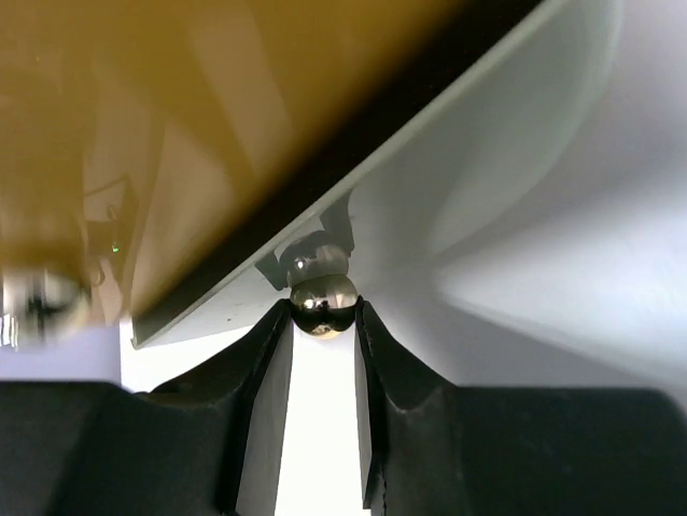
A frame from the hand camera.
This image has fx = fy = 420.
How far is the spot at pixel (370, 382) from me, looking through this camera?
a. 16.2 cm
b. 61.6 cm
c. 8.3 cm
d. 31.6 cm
c
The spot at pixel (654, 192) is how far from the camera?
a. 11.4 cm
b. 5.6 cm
a
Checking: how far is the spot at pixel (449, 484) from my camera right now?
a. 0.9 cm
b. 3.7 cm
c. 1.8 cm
b
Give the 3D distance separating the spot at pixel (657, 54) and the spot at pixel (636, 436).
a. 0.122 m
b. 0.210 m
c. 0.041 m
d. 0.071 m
a
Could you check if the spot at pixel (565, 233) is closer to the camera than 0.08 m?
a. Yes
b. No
b
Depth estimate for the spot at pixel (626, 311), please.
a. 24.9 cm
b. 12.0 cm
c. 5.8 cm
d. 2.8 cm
b
